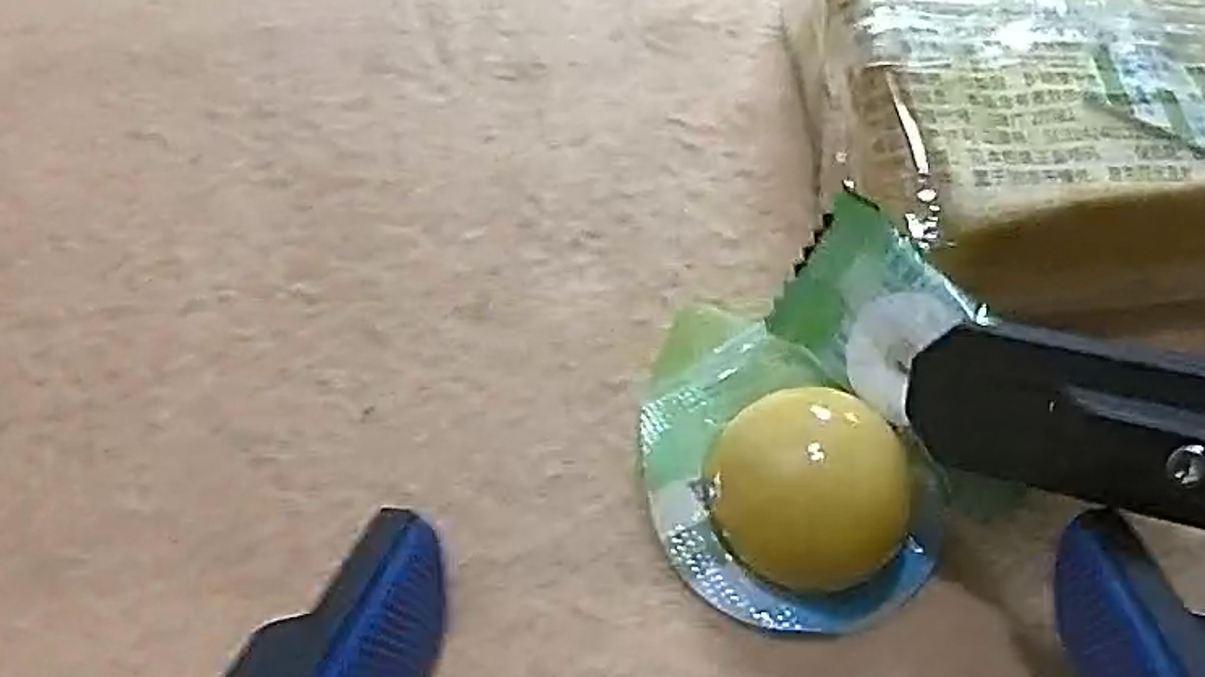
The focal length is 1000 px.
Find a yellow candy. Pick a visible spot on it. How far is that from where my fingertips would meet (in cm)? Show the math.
Where the fingertips would meet: pixel (748, 521), depth ~ 13.1 cm
Yellow candy: pixel (810, 472), depth ~ 12.7 cm
Forward = object depth - fingertip depth = 12.7 - 13.1 = -0.4 cm
Right of the fingertips ~ 0.8 cm
Down from the fingertips ~ -0.8 cm
Distance = sqrt(forward**2 + right**2 + down**2) = sqrt((-0.4)**2 + 0.8**2 + (-0.8)**2) = 1.2 cm
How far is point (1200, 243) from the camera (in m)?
0.165
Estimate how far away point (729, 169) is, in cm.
18.0
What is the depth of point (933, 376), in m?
0.127
